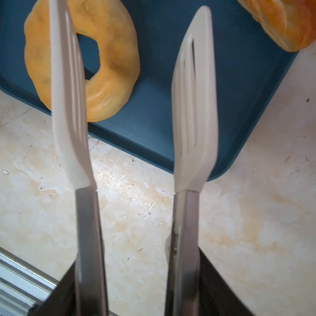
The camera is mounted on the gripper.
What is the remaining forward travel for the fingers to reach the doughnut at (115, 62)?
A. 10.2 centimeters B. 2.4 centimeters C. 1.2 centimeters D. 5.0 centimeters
A. 10.2 centimeters
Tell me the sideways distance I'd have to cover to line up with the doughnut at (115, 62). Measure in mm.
Left: 17 millimeters.
